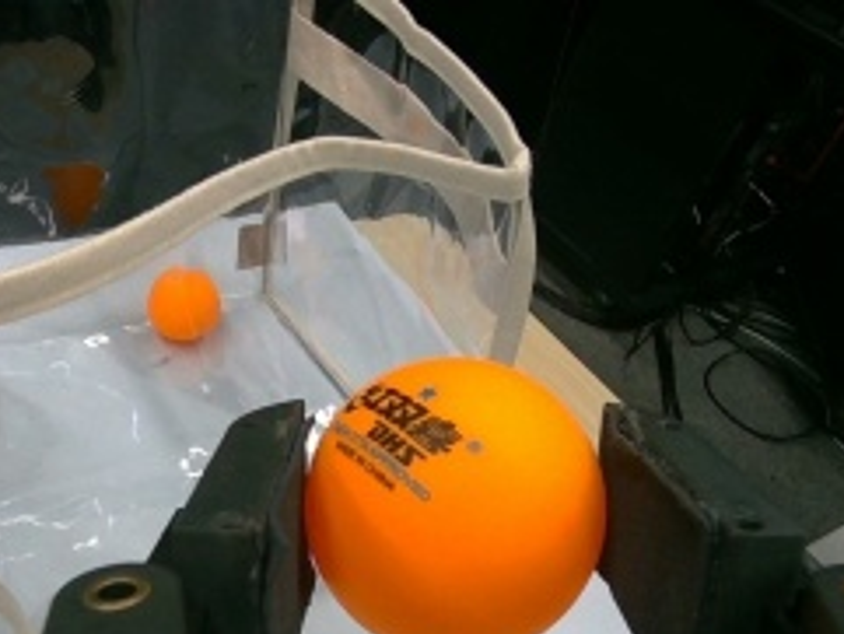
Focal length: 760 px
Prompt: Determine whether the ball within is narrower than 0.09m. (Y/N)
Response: Y

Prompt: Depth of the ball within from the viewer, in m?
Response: 0.418

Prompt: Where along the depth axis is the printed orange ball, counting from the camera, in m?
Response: 0.072

